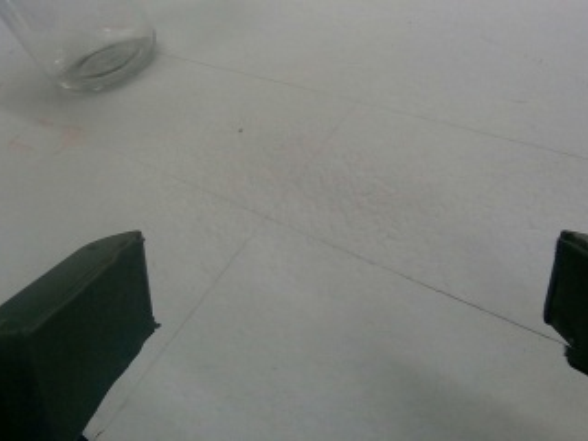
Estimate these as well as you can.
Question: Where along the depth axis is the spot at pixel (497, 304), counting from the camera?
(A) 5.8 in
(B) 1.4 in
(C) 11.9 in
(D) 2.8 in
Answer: A

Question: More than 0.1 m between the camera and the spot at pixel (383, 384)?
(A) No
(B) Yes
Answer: B

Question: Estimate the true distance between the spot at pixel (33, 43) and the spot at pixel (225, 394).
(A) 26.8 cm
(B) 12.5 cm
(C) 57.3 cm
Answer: A

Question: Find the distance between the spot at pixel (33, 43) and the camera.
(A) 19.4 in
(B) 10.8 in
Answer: B

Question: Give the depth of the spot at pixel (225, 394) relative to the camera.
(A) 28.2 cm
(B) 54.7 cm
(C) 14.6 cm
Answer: C

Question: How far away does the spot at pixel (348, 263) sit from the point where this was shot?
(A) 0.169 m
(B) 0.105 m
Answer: A

